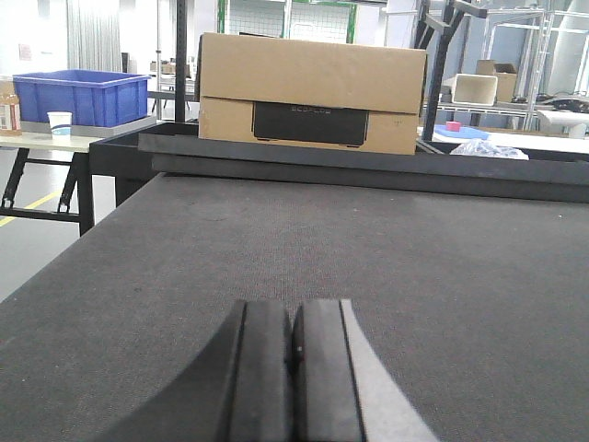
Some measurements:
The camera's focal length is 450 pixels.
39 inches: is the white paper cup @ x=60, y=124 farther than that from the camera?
Yes
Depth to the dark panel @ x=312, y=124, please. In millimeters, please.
922 millimeters
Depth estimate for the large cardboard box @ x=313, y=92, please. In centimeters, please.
90.8 centimeters
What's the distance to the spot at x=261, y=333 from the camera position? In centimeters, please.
9.6 centimeters
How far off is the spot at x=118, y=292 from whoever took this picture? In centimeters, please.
46.7 centimeters
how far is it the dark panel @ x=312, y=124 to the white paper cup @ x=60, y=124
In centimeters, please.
84.7 centimeters
